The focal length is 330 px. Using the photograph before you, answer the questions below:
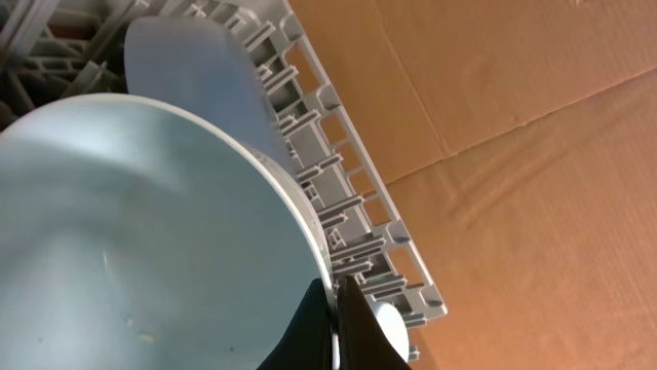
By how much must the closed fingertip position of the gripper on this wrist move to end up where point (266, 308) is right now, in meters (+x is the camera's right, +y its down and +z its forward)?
(-0.023, 0.014, 0.035)

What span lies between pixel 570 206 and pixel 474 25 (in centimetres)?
25.9

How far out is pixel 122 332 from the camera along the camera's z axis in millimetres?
134

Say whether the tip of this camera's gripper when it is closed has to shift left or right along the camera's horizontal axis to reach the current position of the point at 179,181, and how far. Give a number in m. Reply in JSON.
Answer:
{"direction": "left", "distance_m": 0.056}

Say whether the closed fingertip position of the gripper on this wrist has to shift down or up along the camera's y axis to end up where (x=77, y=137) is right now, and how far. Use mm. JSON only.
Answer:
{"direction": "up", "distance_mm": 50}

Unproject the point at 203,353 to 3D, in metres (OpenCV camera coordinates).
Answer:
(-0.051, 0.071, 0.138)

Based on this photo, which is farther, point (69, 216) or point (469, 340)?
point (469, 340)

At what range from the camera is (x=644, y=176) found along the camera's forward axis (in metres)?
0.383

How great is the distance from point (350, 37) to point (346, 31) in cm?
1.1

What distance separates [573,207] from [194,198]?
469mm

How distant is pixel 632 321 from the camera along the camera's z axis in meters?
0.428

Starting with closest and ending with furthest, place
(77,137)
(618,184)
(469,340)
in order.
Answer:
(77,137) < (618,184) < (469,340)

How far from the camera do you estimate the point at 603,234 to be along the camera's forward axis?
0.415 m

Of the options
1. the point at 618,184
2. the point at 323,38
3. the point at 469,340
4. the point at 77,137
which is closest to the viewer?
the point at 77,137

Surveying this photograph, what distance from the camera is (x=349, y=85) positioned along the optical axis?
496mm

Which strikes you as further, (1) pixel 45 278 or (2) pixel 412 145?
(2) pixel 412 145

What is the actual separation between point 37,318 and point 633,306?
594mm

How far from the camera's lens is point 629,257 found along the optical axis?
0.410 m

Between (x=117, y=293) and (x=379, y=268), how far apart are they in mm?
363

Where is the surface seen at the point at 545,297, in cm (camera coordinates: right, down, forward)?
(30.9, 16.0, 46.4)

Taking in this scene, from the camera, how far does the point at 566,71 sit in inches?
15.19

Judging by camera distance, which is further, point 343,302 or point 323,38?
point 323,38

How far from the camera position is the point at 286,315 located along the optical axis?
0.127m

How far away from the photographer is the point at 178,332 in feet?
0.459

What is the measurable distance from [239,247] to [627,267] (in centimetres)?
50.7

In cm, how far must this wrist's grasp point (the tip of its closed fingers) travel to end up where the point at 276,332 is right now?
4.5

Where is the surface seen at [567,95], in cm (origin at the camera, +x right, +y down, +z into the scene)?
(28.7, -10.5, 39.2)
